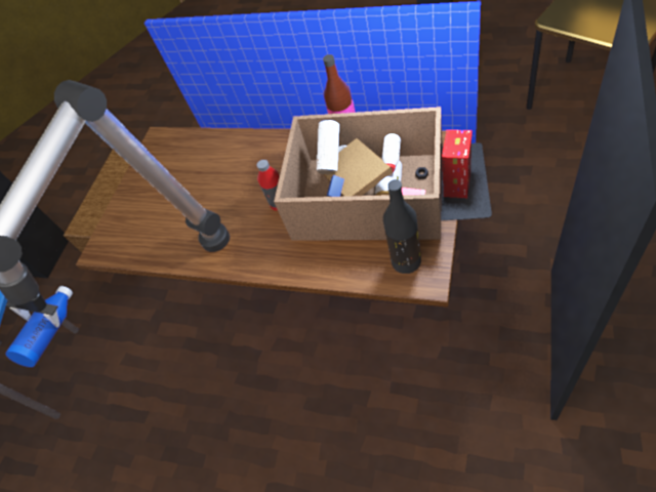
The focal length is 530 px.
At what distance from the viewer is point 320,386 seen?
200.8cm

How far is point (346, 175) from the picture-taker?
1386mm

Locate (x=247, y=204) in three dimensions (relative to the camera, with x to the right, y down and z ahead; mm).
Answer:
(-236, -122, 1567)

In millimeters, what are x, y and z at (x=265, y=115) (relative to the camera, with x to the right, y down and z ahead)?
(-239, -504, 2056)

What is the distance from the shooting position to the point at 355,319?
2134 millimetres

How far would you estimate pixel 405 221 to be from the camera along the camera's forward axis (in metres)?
1.168

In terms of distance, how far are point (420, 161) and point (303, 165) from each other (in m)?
0.334

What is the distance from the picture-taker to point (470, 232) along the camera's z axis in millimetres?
2249

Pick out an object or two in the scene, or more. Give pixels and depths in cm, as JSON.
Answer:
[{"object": "box", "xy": [456, 163], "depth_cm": 131.6}, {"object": "bottle", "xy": [401, 231], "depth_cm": 117.9}]

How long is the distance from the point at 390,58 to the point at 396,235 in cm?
77.5

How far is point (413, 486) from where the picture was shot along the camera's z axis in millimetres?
1754

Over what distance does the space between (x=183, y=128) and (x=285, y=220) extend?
0.667m

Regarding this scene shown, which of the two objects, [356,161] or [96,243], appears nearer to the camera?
[356,161]

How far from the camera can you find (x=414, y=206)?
1.265 meters

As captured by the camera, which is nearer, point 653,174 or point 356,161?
point 653,174

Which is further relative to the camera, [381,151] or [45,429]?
[45,429]

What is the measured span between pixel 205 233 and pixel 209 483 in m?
1.005

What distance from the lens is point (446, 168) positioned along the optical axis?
1.340 metres
